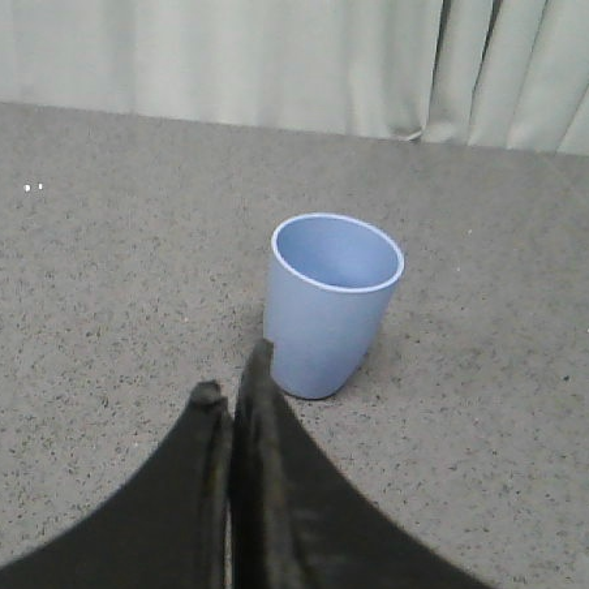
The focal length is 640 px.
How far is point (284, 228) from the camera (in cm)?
38.7
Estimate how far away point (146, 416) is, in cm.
39.4
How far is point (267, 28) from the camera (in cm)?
68.5
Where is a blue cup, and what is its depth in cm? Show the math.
Position in the image: (336, 267)
Endpoints: (324, 397), (341, 215)
Span in the image = √((341 − 324)² + (397 − 215)²) = 183 px
True span ≈ 11.8 cm
Distance = focal length × true span / span in the image = 640 × 11.8 / 183 = 41.3 cm
